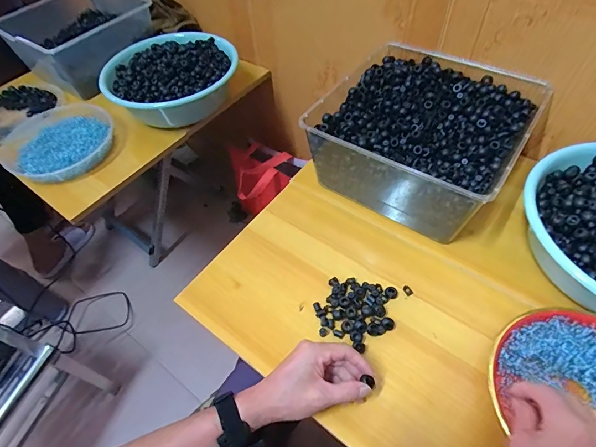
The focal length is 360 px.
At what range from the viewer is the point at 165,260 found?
1152 millimetres

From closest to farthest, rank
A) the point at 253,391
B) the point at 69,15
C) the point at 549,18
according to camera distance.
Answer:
the point at 253,391, the point at 549,18, the point at 69,15

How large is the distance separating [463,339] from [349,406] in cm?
17.9

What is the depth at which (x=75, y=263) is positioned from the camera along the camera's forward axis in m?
1.176

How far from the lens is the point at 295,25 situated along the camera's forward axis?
858 millimetres

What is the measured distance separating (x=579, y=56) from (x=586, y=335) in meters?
0.391

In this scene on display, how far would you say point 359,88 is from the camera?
2.072 ft

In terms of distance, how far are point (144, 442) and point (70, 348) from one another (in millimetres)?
767

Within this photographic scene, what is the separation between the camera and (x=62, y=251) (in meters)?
1.172

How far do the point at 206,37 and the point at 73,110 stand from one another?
1.151 ft

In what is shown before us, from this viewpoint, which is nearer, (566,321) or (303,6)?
(566,321)

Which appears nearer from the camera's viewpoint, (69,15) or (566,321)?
(566,321)

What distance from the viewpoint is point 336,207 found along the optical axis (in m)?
0.667

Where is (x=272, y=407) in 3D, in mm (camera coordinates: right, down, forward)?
(-29, 206, 402)

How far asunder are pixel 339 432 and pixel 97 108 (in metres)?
0.813

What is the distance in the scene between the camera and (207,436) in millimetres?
381

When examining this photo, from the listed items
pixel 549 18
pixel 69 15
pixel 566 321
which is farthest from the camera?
pixel 69 15

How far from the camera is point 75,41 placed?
31.88 inches

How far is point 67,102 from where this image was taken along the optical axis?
829 millimetres

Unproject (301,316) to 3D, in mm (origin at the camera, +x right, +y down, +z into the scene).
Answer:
(5, 135, 519)

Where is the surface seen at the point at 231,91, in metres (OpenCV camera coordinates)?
(-0.153, -0.302, 0.813)

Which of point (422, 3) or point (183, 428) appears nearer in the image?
point (183, 428)

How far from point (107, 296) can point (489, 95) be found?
1.120 metres
